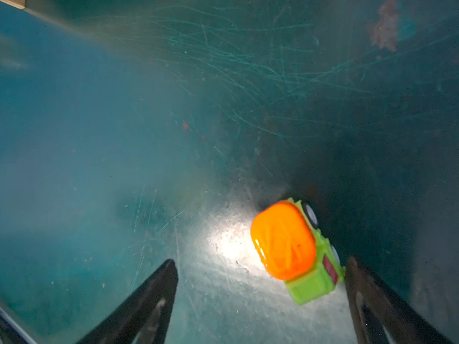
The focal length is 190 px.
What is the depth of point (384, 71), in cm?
9.6
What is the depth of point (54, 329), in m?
0.253
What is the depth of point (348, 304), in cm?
10.7
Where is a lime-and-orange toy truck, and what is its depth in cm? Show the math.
Location: (299, 258)
Opposite edges: (266, 268), (323, 236)
Apparent span = sqrt((323 - 266)**2 + (268 - 236)**2) = 65 px
Actual span ~ 3.2 cm
Depth = focal length * actual span / apparent span = 190 * 3.2 / 65 = 9.4 cm
